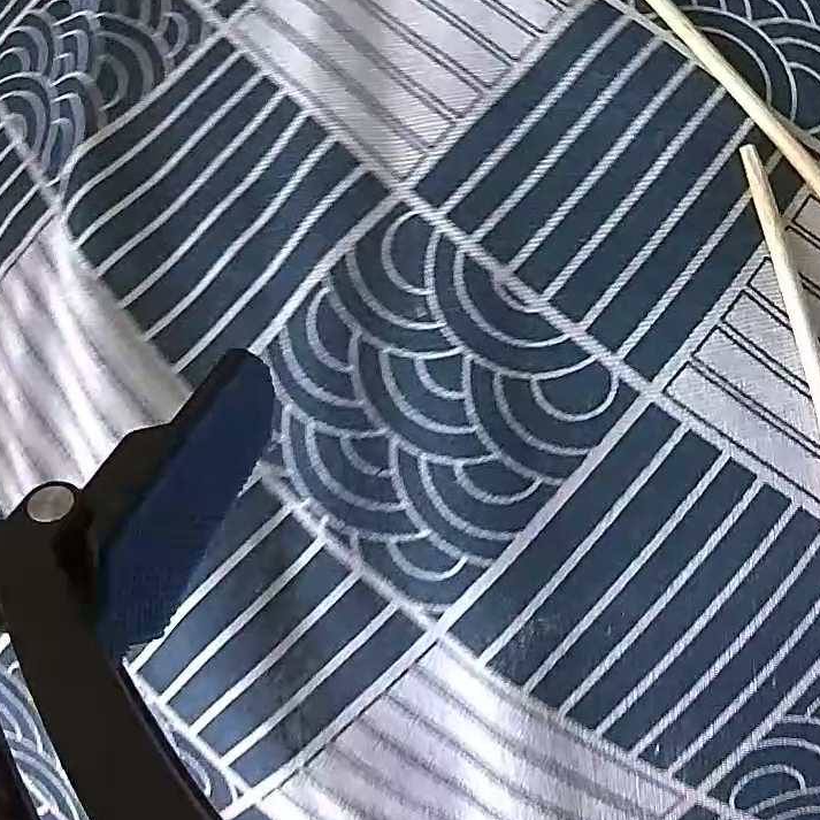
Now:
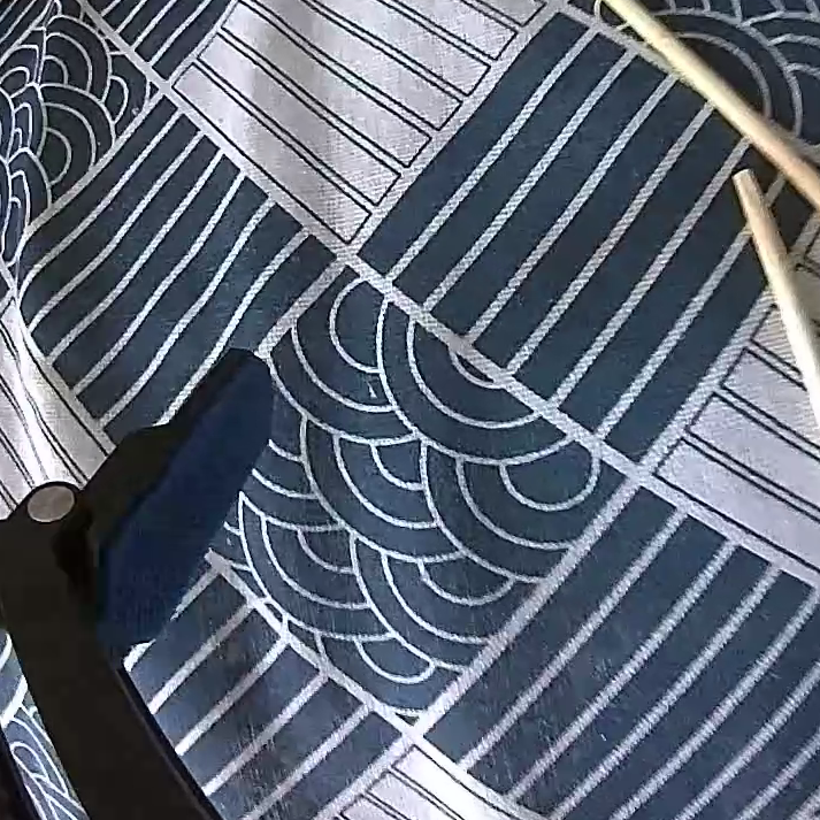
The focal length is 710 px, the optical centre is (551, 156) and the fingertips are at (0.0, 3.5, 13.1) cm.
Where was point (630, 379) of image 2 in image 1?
[647, 310]
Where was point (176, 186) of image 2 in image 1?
[235, 118]
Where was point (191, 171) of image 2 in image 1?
[251, 106]
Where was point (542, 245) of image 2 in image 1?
[577, 193]
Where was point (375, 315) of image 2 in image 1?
[426, 244]
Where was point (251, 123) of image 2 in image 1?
[313, 67]
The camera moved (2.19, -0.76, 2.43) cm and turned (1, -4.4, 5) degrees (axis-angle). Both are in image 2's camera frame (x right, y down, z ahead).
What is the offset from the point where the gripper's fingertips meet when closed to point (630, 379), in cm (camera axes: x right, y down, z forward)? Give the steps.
Match in image 1: (647, 310)
Lens distortion: small
Without the rotation = (647, 310) rotated by (-1, 4.4, -5) degrees = (718, 314)
Shift in x = 718 - 630 = 88 px
Pixels from centre = 718 - 551 = 167 px
Depth = (focal length * move right - pixels from centre * move ahead) / shift = (710 * 2.19 - 167 * 2.43) / 88 = (1554.9 - 405.81) / 88 = 1149.09 / 88 = 13.1 cm
Right of the camera ≈ 1.5 cm
Down from the camera ≈ 4.3 cm
From the fingertips = (right, down, depth) - fingertips = (1.5, 4.3, 13.1) - (0.0, 3.5, 13.1) = (1.5, 0.8, 0.0) cm
Is that point where the fingertips would close? yes
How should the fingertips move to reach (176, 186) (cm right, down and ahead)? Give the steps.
Match in image 1: (235, 118)
Lens distortion: too large to triangulate
Depth ≈ 15.8 cm
Right of the camera ≈ -9.3 cm
Down from the camera ≈ 0.8 cm
From the fingertips = (right, down, depth) - fingertips = (-9.3, 0.8, 15.8) - (0.0, 3.5, 13.1) = (-9.3, -2.7, 2.7) cm
Is that point where the fingertips would close? no
